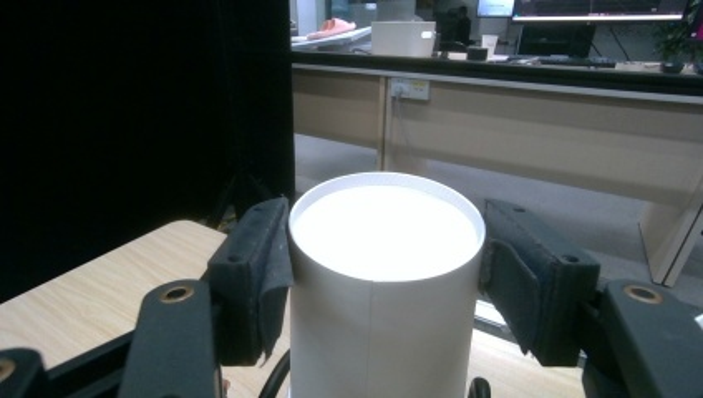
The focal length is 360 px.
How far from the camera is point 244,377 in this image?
29.5cm

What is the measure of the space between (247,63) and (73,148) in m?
0.59

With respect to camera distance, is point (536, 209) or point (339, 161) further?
point (339, 161)

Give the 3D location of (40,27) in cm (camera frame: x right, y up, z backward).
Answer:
(-78.3, 43.3, -90.4)

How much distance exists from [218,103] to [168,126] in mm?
201

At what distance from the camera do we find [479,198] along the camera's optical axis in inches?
73.85

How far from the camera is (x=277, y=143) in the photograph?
134.3cm

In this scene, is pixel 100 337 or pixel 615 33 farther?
pixel 615 33

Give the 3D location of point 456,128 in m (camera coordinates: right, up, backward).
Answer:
(0.425, 0.284, -1.449)

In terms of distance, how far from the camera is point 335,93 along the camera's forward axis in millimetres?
1682

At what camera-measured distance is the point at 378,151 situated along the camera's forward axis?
1.66 meters

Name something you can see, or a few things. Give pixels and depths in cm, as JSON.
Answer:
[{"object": "top cup", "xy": [385, 266], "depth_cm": 8.0}]

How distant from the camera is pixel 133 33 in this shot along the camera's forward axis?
1.08 meters

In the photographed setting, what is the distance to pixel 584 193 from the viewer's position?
1931 millimetres

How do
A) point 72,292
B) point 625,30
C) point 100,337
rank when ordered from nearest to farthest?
point 100,337
point 72,292
point 625,30

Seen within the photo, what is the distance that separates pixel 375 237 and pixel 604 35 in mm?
1936

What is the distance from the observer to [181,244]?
1.538 ft

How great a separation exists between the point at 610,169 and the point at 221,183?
56.32 inches
